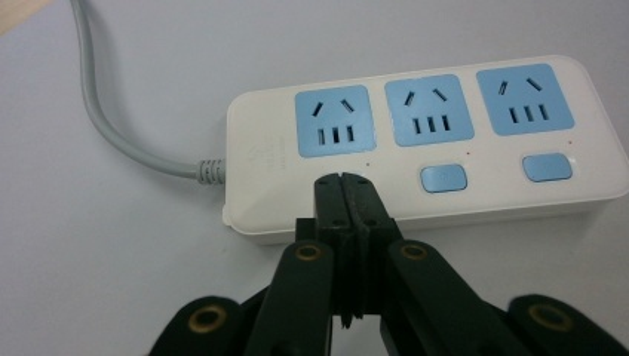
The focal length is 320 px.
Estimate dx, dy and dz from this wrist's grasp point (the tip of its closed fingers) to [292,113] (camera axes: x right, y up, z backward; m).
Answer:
(-0.020, 0.038, -0.036)

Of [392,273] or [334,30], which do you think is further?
[334,30]

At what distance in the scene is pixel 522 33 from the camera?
19.5 centimetres

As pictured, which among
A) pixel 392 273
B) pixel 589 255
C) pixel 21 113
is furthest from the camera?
pixel 21 113

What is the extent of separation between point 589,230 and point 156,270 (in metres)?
0.210

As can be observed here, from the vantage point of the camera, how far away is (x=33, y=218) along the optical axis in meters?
0.174

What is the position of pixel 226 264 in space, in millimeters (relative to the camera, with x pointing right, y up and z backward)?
(-43, -42, -158)

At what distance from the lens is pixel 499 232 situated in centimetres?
15.3

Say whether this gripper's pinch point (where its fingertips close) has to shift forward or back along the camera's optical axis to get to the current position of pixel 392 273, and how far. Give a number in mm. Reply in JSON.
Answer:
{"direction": "back", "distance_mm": 44}

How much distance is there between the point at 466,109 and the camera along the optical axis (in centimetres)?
14.2

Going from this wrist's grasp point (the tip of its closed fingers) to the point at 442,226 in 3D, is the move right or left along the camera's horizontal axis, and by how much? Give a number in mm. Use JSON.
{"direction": "right", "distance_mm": 49}

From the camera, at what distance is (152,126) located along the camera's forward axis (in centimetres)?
18.9

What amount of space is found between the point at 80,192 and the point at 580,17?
0.313 m

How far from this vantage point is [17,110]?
0.661 feet

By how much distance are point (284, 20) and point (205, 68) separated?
0.061 meters

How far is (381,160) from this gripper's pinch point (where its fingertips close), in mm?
34

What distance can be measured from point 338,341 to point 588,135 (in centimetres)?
13.8

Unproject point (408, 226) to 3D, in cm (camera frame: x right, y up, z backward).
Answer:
(4.1, -2.1, -14.0)

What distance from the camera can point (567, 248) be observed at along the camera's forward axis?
0.488ft

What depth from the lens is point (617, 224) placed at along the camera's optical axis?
0.151 m

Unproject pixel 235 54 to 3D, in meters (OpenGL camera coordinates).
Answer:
(-0.050, 0.079, -0.203)

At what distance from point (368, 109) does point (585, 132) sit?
0.092 meters

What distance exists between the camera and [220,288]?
0.504ft

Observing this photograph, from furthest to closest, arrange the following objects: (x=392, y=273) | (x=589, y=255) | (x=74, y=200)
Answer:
(x=74, y=200) → (x=589, y=255) → (x=392, y=273)

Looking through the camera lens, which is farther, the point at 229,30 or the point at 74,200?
the point at 229,30

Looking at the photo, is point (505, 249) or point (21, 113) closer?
point (505, 249)

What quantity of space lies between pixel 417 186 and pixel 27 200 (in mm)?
208
